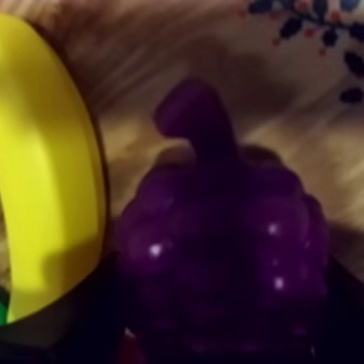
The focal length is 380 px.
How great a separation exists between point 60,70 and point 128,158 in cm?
4.2

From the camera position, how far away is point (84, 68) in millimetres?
127

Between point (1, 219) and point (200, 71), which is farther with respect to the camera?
point (1, 219)

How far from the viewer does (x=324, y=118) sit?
0.116 m

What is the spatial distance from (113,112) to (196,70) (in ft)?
0.111

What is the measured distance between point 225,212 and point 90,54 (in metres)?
0.075

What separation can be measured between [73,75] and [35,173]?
0.040 meters

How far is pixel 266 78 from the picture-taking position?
0.380 feet

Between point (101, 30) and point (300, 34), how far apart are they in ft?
0.218

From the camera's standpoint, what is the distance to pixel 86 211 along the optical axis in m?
0.125

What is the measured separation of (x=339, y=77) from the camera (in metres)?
0.109

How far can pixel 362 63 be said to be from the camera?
104 millimetres

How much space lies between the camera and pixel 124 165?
14.1 centimetres

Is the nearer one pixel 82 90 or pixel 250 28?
pixel 250 28

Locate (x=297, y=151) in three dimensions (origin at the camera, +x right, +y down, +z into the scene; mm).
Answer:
(39, -11, 124)

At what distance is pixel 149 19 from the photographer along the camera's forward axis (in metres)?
0.115

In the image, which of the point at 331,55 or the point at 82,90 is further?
the point at 82,90

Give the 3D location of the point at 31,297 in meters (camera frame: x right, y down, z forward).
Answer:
(-0.060, 0.045, 0.134)

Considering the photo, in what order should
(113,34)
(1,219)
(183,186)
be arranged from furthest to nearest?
1. (1,219)
2. (113,34)
3. (183,186)

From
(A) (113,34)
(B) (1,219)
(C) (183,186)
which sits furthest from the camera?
(B) (1,219)

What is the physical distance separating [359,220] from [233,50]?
0.251 ft

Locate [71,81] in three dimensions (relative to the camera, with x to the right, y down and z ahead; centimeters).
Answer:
(-3.8, -3.4, 12.1)

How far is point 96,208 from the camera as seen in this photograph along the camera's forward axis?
0.130 m
